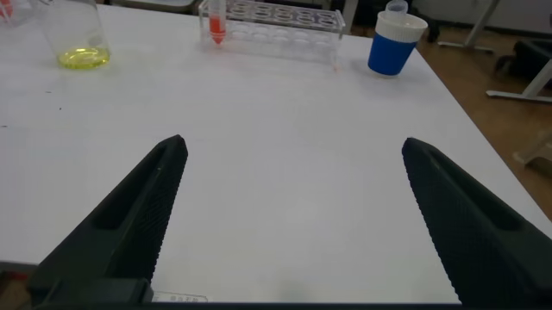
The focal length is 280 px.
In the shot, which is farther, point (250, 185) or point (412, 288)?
point (250, 185)

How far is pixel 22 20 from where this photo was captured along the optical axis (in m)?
0.51

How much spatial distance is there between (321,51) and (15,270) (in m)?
0.49

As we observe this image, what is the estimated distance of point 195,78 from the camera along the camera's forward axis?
16.91 inches

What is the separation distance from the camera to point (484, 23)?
2.53 meters

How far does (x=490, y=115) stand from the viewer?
1.85m

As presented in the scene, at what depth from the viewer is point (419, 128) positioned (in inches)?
15.60

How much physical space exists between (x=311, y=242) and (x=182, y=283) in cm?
11.4

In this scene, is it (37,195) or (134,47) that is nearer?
(37,195)

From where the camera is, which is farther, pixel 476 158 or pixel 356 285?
pixel 476 158

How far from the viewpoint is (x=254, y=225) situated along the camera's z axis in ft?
0.85

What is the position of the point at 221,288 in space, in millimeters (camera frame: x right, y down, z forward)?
(-41, 102, 217)

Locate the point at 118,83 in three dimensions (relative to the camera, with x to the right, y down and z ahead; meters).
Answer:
(-0.223, -0.108, 0.400)

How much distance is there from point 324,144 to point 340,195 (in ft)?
0.26

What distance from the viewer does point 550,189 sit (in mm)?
1394

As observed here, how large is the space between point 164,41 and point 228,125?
0.27 m

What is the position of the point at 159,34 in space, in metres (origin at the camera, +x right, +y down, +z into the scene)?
(-0.217, -0.236, 0.528)

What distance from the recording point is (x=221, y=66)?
0.46 m

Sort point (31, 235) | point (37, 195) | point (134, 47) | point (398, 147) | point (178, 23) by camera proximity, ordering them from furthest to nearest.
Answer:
point (178, 23) → point (134, 47) → point (398, 147) → point (37, 195) → point (31, 235)

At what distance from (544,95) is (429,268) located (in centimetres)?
281.3

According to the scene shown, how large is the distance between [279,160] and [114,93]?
249 millimetres

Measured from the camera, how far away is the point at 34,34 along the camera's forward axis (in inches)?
18.78

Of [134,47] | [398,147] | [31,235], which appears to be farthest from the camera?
[134,47]
